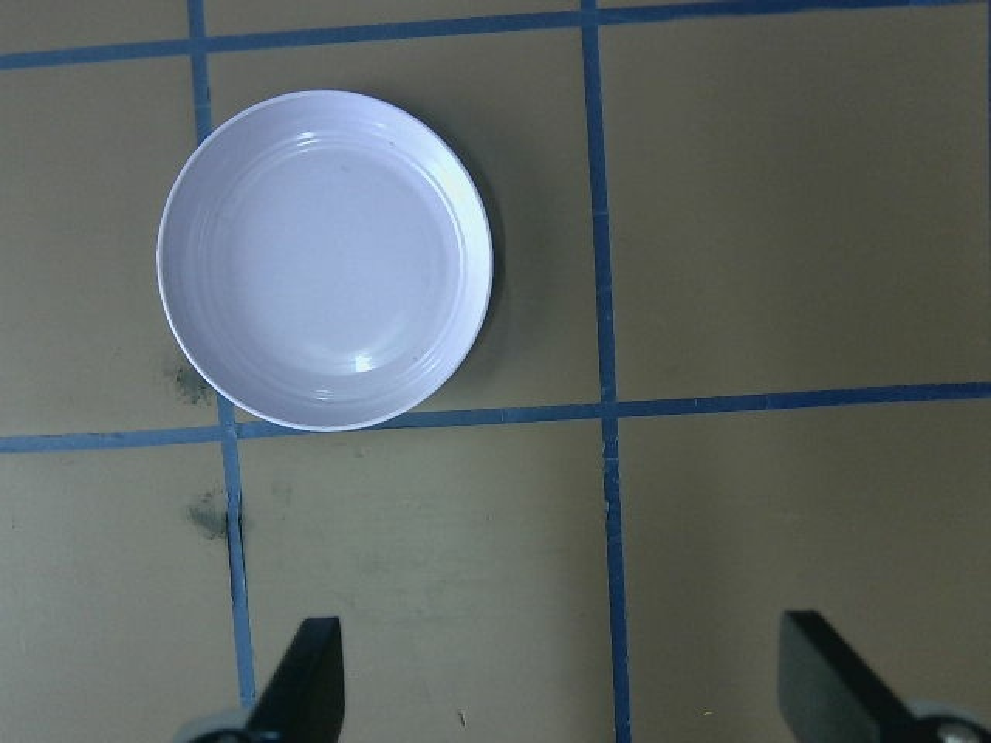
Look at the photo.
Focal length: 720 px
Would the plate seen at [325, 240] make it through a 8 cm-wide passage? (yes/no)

No

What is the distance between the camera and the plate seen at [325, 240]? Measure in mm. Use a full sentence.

From the lens, the plate seen at [325, 240] is about 441 mm away.

